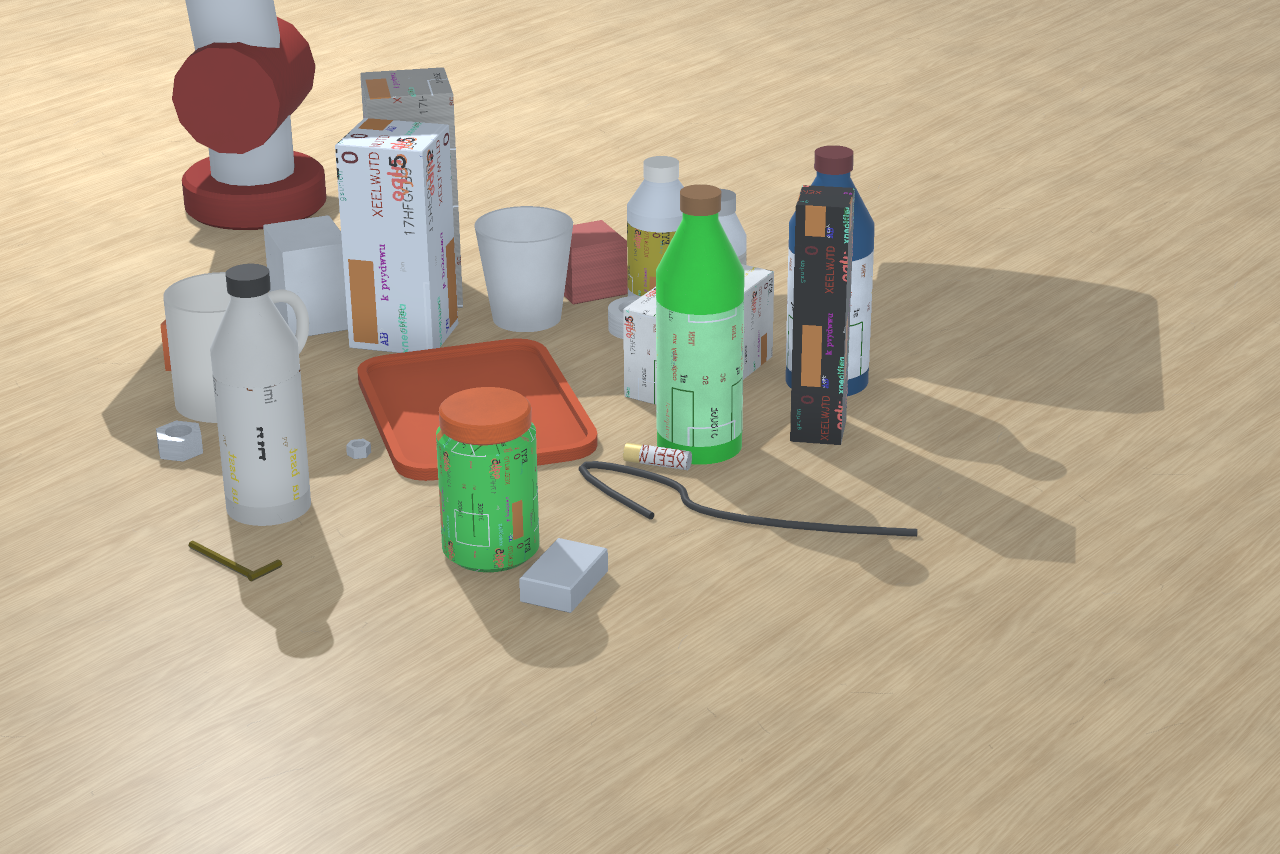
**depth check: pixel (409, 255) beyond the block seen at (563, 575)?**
yes

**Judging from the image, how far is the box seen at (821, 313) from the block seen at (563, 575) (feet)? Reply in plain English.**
Around 1.0 ft.

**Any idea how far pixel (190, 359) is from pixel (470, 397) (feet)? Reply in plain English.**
1.0 ft or so.

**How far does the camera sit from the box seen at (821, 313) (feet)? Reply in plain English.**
It's 5.6 ft away.

